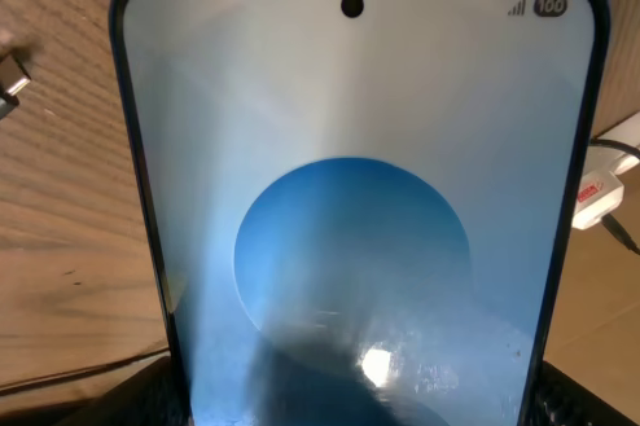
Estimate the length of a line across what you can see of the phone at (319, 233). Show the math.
Real span ≈ 7.7 cm
Edges: (148, 233), (568, 233)
Apparent span = 568 - 148 = 420 px
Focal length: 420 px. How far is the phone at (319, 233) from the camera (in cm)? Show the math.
Distance from the camera = focal length · real span / apparent span = 420 · 7.7 / 420 = 7.7 cm
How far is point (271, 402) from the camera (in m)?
0.091
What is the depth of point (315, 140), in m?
0.072
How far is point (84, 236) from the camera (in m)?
0.171
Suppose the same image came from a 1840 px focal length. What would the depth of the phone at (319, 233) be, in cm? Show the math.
Distance from the camera = focal length · real span / apparent span = 1840 · 7.7 / 420 = 33.7 cm
